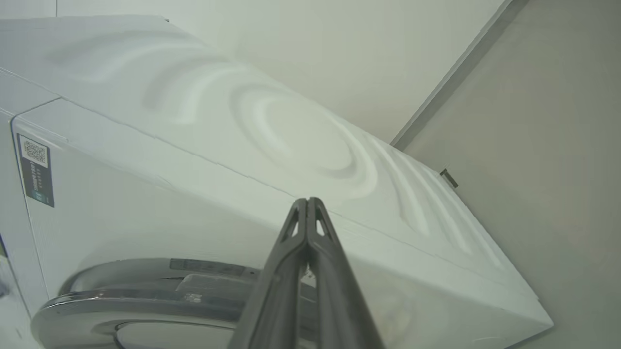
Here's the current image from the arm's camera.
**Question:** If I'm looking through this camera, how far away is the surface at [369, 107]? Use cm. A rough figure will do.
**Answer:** 77 cm

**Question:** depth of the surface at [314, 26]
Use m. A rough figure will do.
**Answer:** 0.66 m

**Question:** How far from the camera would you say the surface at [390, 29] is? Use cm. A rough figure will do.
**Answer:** 66 cm

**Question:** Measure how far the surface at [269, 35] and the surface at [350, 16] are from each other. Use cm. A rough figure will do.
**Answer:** 22 cm

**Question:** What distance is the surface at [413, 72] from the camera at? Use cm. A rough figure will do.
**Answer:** 71 cm

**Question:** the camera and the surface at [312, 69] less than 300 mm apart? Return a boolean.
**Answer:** false

